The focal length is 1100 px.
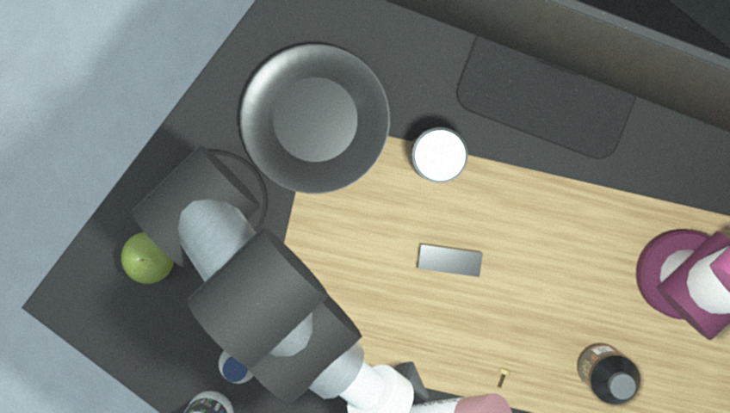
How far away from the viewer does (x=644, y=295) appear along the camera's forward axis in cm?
141.3

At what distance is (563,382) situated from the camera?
144.2 centimetres

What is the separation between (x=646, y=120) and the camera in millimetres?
1425

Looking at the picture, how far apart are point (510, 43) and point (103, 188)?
1077mm

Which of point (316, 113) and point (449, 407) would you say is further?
point (316, 113)

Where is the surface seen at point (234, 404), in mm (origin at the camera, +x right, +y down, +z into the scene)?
(-171, 260, 1444)

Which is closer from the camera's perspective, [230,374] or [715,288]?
[715,288]

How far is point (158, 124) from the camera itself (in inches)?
82.68

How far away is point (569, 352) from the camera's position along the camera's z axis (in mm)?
1440

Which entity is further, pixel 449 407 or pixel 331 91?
pixel 331 91

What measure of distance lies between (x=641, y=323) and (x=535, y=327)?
0.138 meters

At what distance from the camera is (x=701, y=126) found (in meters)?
1.426

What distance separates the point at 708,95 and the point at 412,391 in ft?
1.521

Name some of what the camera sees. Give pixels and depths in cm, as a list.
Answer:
- bottle (608,373): 133.2 cm
- plate (314,119): 142.0 cm

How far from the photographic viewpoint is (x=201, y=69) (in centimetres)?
209.5

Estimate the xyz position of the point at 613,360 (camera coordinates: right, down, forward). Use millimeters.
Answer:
(303, 188, 1343)

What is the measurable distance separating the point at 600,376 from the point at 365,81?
0.470 metres

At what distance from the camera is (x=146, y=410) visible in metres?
2.128
